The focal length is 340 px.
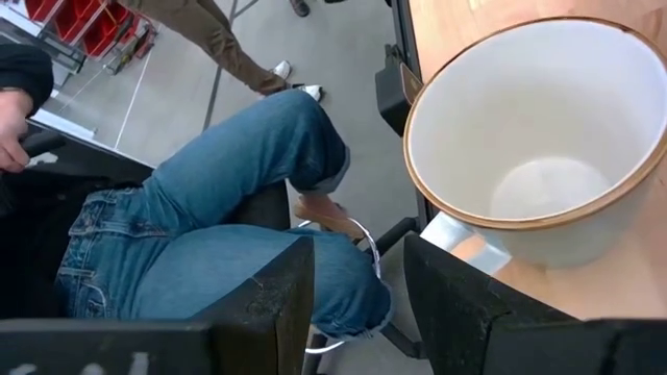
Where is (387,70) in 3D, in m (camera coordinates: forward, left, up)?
(0.283, -0.047, 0.100)

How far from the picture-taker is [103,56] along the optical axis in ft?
12.929

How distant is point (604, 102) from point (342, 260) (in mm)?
437

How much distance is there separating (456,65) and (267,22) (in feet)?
8.074

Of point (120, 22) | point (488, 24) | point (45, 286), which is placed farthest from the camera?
point (120, 22)

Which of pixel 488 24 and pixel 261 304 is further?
pixel 488 24

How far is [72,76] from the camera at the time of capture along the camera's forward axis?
14.881 feet

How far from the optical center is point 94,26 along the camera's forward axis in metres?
3.751

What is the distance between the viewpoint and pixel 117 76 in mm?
3866

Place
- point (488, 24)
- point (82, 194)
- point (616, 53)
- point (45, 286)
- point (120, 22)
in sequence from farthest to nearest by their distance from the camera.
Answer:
1. point (120, 22)
2. point (82, 194)
3. point (45, 286)
4. point (488, 24)
5. point (616, 53)

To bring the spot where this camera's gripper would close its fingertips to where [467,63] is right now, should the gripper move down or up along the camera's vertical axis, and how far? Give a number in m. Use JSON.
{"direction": "up", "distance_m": 0.078}

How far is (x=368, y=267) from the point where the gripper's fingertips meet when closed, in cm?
47.6

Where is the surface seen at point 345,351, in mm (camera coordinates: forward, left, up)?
(1129, -48, -547)

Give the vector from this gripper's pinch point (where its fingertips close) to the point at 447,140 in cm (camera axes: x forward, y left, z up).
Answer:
(5.8, -4.7, 4.3)

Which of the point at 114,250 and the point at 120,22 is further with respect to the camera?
the point at 120,22

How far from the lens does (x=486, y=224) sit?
124 millimetres

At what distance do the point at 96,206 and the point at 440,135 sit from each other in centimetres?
63.4

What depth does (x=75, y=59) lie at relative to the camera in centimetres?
429.2

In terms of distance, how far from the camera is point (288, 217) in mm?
712

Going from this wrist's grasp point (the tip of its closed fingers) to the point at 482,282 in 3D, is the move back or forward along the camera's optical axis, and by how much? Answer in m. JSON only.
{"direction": "back", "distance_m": 0.038}

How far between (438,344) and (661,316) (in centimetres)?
17.4

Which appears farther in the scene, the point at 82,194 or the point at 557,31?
the point at 82,194

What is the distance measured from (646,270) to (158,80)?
3.546 metres

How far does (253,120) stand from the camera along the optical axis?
65.1cm

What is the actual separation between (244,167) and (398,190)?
0.697m

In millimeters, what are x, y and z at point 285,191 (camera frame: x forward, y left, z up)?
(727, 100, -5)

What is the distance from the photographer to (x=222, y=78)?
230.4cm
